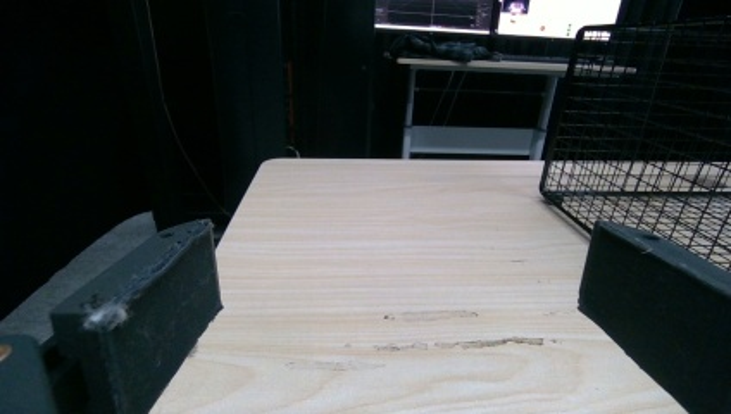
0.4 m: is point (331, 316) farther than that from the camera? No
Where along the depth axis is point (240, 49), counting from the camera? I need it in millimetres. 1272 mm
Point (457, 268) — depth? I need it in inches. 10.8 in
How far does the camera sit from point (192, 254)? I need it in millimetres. 74 mm
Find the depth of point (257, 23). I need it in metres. 1.248 m
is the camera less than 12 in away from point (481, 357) Yes
